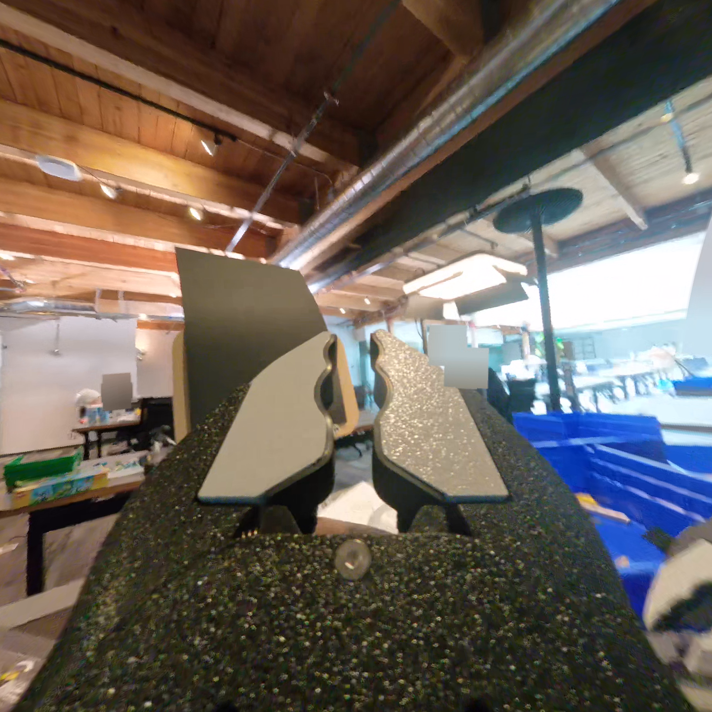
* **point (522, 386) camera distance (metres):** 2.3
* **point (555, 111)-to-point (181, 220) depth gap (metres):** 2.3
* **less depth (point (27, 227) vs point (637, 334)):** point (27, 227)
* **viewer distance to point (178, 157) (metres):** 3.1
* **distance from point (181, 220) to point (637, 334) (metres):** 7.2
